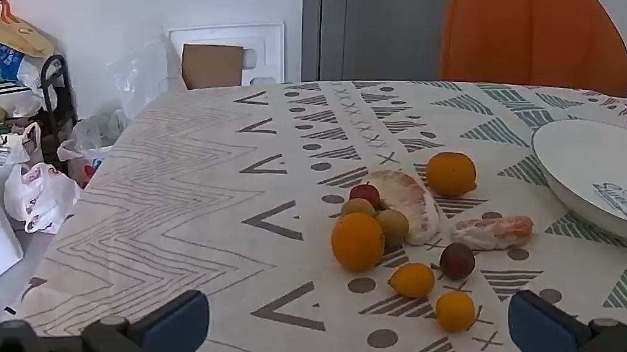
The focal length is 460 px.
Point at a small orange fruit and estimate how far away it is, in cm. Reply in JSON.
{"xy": [451, 173], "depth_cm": 37.6}
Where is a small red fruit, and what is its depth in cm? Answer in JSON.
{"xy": [363, 190], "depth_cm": 35.5}
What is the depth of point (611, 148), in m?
0.450
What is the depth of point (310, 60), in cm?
177.1
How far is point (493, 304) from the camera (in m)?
0.288
